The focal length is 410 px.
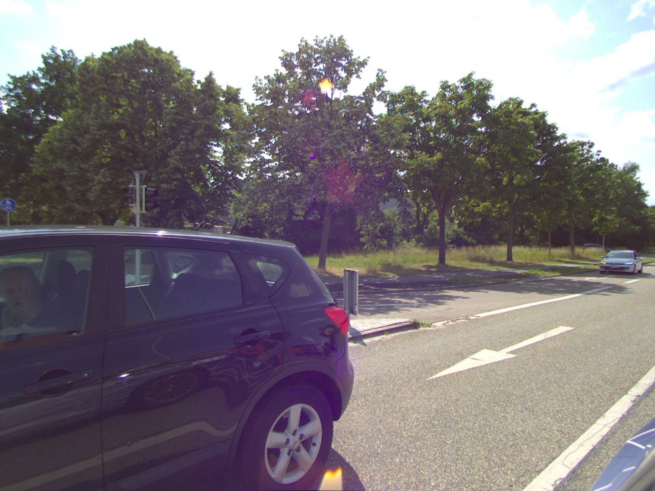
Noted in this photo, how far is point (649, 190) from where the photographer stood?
68.0 meters

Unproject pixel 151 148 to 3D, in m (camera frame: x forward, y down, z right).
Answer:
(20.15, -4.71, -8.89)

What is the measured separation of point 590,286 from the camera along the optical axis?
55.1 feet

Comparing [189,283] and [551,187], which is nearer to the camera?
[189,283]

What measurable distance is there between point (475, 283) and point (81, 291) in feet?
51.8

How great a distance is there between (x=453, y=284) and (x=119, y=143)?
16.3 m

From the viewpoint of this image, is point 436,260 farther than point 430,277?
Yes

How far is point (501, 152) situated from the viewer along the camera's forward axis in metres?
25.6

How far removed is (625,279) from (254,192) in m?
18.1

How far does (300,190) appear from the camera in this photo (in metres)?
17.6

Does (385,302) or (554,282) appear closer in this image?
(385,302)

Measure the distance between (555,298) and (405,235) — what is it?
1681 inches

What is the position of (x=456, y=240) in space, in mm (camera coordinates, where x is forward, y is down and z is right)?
(52439, -644, 16437)

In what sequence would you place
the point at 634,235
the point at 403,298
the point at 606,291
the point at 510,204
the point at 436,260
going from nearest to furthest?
1. the point at 403,298
2. the point at 606,291
3. the point at 436,260
4. the point at 510,204
5. the point at 634,235

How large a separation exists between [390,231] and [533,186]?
20.0 m

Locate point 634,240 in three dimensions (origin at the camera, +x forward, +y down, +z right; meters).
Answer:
(76.42, -0.94, 56.14)

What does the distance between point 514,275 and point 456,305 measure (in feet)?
39.3

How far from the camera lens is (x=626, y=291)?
14.7 meters

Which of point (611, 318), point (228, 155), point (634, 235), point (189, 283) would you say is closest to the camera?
point (189, 283)

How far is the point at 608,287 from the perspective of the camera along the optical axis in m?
16.4

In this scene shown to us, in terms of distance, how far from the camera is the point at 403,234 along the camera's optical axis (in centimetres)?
5608

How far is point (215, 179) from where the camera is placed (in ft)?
71.2

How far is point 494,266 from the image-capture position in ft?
88.8
